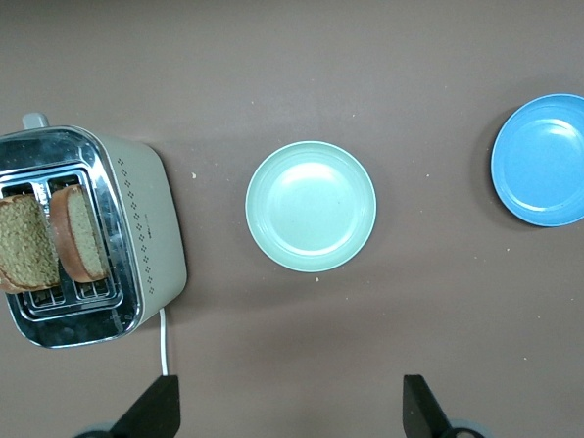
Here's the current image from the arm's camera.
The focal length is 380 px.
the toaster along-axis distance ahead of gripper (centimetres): 26
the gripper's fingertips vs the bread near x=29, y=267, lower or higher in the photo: lower
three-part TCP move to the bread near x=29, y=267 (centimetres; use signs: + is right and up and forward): -31, 1, 25
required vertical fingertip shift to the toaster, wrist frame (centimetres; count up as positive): 13
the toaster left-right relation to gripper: left
